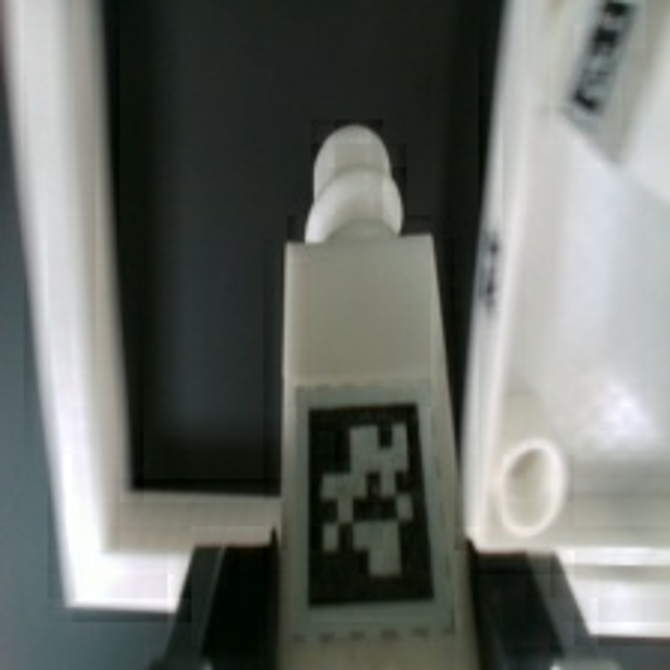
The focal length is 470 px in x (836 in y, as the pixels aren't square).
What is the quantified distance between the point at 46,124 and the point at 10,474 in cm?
13.6

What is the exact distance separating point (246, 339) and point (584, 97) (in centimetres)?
16.8

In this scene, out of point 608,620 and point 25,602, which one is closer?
point 608,620

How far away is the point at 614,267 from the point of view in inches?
9.23

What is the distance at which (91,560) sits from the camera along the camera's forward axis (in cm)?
24.9

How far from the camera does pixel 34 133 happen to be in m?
0.207

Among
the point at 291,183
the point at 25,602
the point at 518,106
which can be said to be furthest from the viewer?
the point at 25,602

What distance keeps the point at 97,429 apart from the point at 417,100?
18.5cm

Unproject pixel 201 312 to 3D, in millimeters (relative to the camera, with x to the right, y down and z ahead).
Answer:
(-73, -5, 250)

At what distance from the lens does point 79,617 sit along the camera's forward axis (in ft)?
0.974

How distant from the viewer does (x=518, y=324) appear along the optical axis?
0.242 meters

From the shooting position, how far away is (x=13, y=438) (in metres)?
0.268

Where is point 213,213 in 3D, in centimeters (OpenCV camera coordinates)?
(-6.3, -3.3, 23.8)

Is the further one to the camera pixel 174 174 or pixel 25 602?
pixel 25 602

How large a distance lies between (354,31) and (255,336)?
0.101 m

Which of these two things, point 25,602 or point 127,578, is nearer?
point 127,578

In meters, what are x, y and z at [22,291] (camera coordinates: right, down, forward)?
(-0.166, -0.011, 0.247)

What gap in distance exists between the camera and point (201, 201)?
0.236 m

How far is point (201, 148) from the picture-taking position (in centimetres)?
23.1

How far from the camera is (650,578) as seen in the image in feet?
0.803

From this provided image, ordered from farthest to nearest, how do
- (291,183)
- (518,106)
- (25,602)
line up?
(25,602), (291,183), (518,106)

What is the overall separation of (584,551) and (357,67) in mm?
177

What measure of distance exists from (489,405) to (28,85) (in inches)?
8.78
